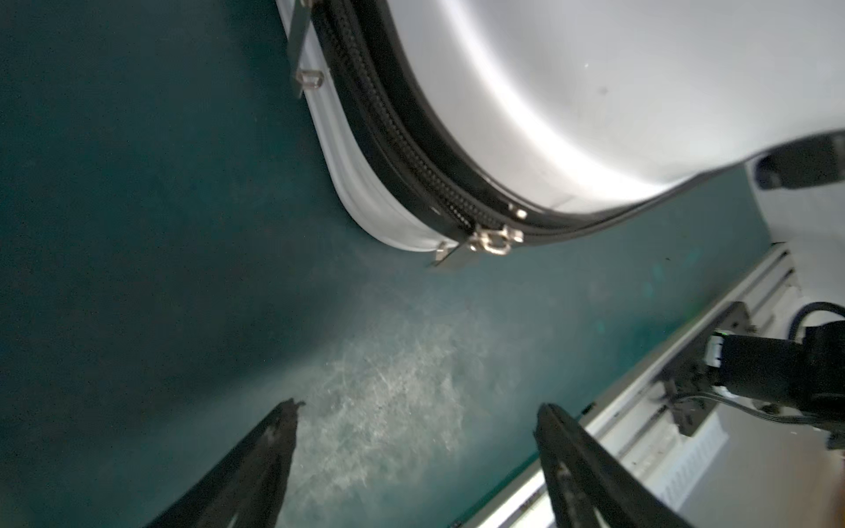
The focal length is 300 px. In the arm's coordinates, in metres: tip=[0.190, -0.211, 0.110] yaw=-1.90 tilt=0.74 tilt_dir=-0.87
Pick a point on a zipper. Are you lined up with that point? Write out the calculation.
Zipper: pixel (411, 151)
Spot straight below the gripper: (352, 369)
Offset right in the image ~ -0.010 m, after correcting for the viewing angle (in raw pixels, the point is right of the landing spot)
Offset up in the image ~ 0.079 m
Image right, in the arm's axes = (cos(yaw), sin(yaw)) = (cos(-1.90), sin(-1.90)) = (-0.323, -0.946)
Image up, in the arm's axes = (-sin(yaw), cos(yaw)) = (0.946, -0.323)
Move = offset right * image right + offset up * image up = -0.010 * (-0.323, -0.946) + 0.079 * (0.946, -0.323) = (0.078, -0.016) m
Goal = tip + move = (0.190, -0.211) + (0.078, -0.016) = (0.268, -0.227) m
Length of the move = sqrt(0.078**2 + (-0.016)**2) = 0.080 m
Lined up (within 0.02 m)? 0.080 >= 0.02, so no
